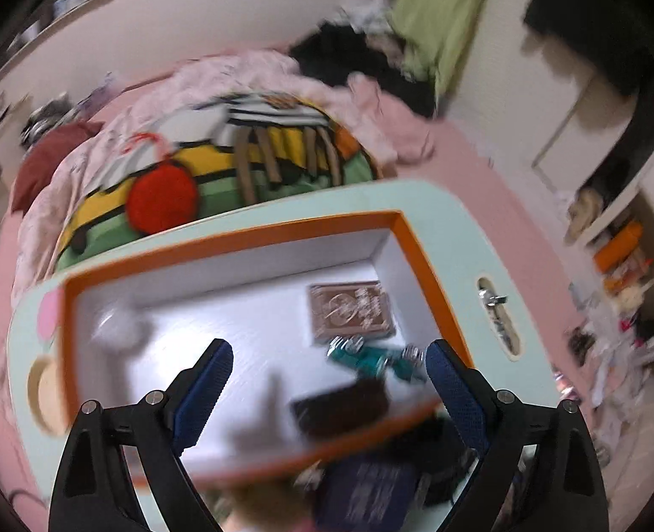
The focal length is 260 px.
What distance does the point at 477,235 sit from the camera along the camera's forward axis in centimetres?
28.8

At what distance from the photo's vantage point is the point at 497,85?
0.679 m

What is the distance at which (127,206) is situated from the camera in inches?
7.79

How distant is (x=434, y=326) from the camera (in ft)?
0.561

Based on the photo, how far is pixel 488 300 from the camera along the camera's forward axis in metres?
0.243

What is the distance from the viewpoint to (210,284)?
18.8 cm

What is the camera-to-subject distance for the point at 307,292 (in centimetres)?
20.9

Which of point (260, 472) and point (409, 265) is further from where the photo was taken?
point (409, 265)

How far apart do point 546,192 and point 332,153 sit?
0.939 meters

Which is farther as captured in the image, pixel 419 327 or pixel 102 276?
pixel 419 327

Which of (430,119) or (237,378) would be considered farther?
(430,119)

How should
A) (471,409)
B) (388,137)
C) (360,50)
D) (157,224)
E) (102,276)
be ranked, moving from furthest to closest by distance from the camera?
1. (360,50)
2. (388,137)
3. (157,224)
4. (102,276)
5. (471,409)

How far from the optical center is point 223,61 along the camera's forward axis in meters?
0.605

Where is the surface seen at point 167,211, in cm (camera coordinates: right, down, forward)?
(-15.1, -5.2, 21.1)

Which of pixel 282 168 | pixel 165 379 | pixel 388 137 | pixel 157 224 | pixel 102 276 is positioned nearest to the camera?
pixel 102 276

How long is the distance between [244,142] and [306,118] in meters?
0.082

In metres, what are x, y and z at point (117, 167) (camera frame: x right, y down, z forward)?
(-0.228, -0.108, 0.202)

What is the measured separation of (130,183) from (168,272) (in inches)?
5.07

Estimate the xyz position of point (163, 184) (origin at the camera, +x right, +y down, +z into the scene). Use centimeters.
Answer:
(-15.5, -7.8, 20.6)

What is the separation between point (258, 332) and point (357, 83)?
0.776 m

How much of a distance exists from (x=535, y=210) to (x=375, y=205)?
92.8 cm

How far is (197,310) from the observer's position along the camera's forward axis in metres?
0.187

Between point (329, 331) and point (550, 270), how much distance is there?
838 millimetres
